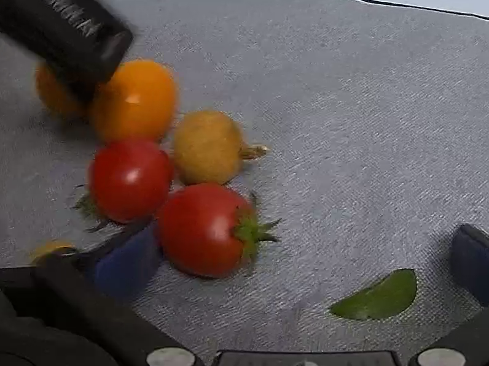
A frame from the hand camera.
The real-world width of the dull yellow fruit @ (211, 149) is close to 2.8 centimeters.
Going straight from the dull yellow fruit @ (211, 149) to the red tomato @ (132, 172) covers 2.9 centimeters.
